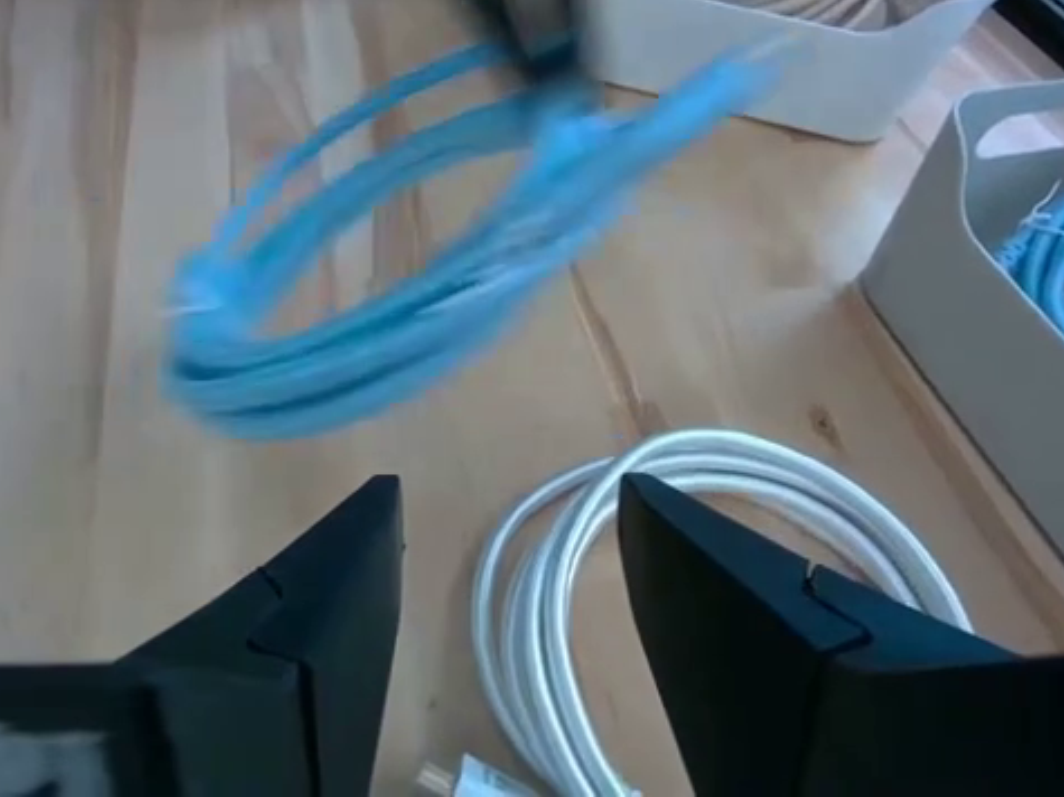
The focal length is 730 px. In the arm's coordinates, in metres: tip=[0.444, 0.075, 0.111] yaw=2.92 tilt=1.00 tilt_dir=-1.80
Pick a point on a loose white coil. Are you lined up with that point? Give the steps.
Loose white coil: pixel (583, 524)
Where the gripper would land if lowered vertically: (489, 711)
Gap right in the image ≈ 0.032 m
Gap up in the image ≈ 0.055 m
Image right, in the arm's axes = (cos(yaw), sin(yaw)) = (cos(2.92), sin(2.92)) = (-0.976, 0.220)
Image up, in the arm's axes = (-sin(yaw), cos(yaw)) = (-0.220, -0.976)
Move = gap right · image right + gap up · image up = 0.032 · (-0.976, 0.220) + 0.055 · (-0.220, -0.976) = (-0.043, -0.047) m
New position = tip + move = (0.444, 0.075) + (-0.043, -0.047) = (0.401, 0.028) m
Length of the move = √((-0.043)² + (-0.047)²) = 0.064 m
Lined up (within 0.02 m)? 0.064 ≥ 0.02, so no
